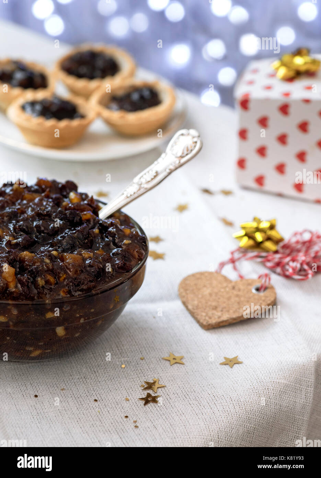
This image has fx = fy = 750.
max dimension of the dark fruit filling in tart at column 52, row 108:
5 cm.
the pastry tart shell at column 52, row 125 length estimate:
7 cm.
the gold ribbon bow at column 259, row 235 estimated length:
3 cm.
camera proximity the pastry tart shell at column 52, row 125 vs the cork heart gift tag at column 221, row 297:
The cork heart gift tag.
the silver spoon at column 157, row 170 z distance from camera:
48 cm.
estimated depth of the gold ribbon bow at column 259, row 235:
52 cm.
